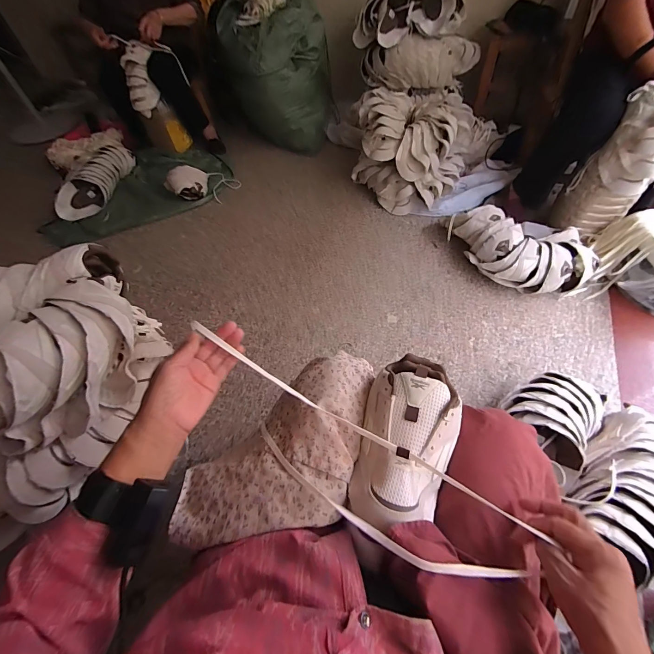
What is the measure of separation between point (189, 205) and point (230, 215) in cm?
20.7

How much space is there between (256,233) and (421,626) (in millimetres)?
1281

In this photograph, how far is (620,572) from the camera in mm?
274

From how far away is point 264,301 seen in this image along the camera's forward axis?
1137 millimetres

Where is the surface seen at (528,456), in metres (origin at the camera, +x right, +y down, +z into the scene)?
(0.260, 0.167, 0.425)

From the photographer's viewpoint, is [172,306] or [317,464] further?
[172,306]

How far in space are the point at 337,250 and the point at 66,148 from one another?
1.351 m

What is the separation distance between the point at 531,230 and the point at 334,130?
106.2 centimetres

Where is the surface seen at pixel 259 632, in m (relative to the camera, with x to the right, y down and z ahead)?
(-0.049, 0.224, 0.246)

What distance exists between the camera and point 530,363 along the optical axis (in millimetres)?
932

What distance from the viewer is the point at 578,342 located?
96.2cm

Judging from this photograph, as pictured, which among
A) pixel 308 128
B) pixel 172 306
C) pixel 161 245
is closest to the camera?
pixel 172 306

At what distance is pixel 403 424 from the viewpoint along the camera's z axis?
16.16 inches

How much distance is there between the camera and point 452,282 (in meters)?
1.115

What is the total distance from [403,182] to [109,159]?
130.0 centimetres

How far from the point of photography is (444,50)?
138.2cm

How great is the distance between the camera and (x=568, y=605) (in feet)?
0.927

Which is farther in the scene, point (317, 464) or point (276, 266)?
point (276, 266)

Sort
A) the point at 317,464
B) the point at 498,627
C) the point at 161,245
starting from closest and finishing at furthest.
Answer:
the point at 498,627 → the point at 317,464 → the point at 161,245

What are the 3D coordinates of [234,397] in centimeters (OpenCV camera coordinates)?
(-26.3, 20.1, 94.4)

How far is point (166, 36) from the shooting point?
1375 mm

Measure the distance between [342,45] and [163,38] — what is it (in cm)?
120.7

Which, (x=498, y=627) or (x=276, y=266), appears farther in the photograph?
(x=276, y=266)
